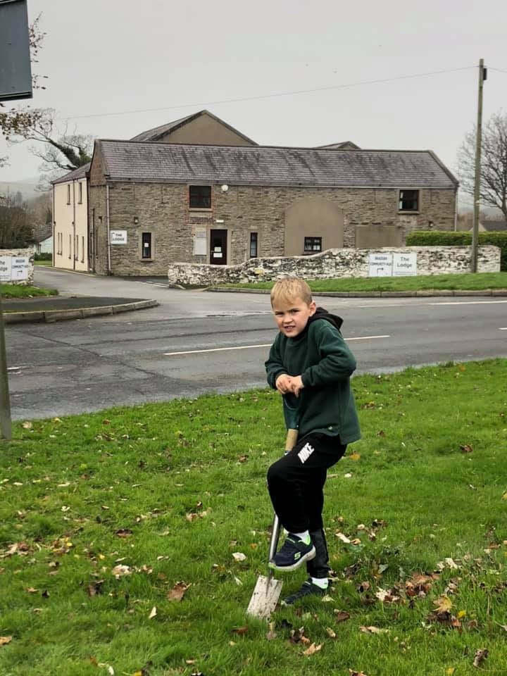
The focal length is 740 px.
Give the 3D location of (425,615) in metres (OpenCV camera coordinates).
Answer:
(0.85, 1.37, 3.64)

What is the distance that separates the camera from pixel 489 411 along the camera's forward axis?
27.5ft

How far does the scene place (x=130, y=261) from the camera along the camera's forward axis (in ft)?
152

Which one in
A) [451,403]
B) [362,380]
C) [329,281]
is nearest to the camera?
[451,403]

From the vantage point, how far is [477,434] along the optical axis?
736cm

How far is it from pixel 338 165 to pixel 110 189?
1578 cm

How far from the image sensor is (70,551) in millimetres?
4766

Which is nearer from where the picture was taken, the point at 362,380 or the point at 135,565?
the point at 135,565

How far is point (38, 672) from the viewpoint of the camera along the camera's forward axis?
3.27m

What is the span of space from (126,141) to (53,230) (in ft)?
61.2

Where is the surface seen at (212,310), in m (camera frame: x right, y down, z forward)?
(-1.27, -0.86, 22.77)

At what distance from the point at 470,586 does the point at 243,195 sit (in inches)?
1773

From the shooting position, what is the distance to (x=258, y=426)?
26.2 feet

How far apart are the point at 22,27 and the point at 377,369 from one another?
24.7 ft

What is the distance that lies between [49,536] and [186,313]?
16.9 metres

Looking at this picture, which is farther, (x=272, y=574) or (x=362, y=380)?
(x=362, y=380)

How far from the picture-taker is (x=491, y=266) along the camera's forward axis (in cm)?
3691

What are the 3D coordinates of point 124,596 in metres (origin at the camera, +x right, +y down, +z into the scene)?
(-0.71, 1.42, 4.04)

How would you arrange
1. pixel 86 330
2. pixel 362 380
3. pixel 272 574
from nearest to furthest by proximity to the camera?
1. pixel 272 574
2. pixel 362 380
3. pixel 86 330

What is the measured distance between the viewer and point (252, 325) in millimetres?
18406

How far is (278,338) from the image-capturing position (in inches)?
169

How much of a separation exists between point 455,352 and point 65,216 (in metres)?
50.5

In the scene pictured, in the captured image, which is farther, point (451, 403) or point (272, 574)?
point (451, 403)
